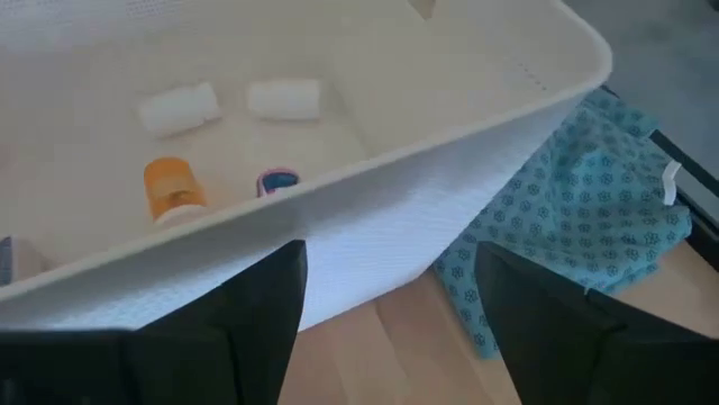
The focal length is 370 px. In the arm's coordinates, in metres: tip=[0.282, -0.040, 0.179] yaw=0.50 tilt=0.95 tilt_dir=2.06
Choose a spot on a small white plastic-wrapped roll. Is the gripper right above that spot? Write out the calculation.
Small white plastic-wrapped roll: pixel (283, 99)
Spot straight below the gripper: (369, 372)
Error right in the picture ~ -0.081 m
Error up in the picture ~ 0.231 m
Picture right, in the arm's axes = (cos(yaw), sin(yaw)) = (cos(0.50), sin(0.50)) = (0.878, 0.479)
Picture up, in the arm's axes = (-sin(yaw), cos(yaw)) = (-0.479, 0.878)
Move = error right * picture right + error up * picture up = -0.081 * (0.878, 0.479) + 0.231 * (-0.479, 0.878) = (-0.182, 0.164) m
New position = tip + move = (0.282, -0.040) + (-0.182, 0.164) = (0.100, 0.124) m
Distance to move = sqrt((-0.182)**2 + 0.164**2) = 0.245 m
Lined up (within 0.02 m)? 0.245 >= 0.02, so no
